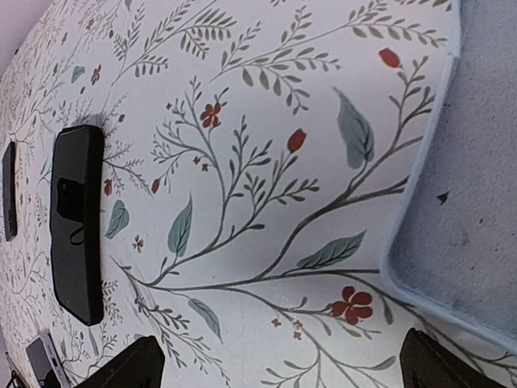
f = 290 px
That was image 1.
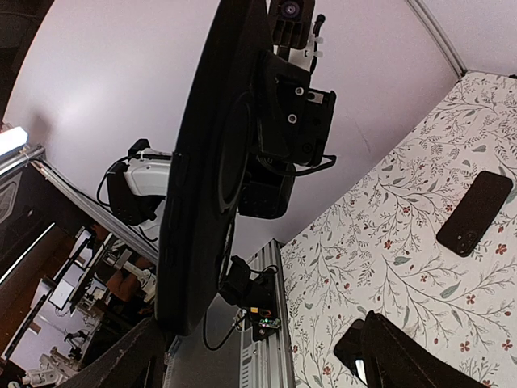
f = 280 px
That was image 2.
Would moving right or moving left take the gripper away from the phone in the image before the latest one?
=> Right.
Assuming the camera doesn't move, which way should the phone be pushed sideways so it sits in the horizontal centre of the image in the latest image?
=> Left.
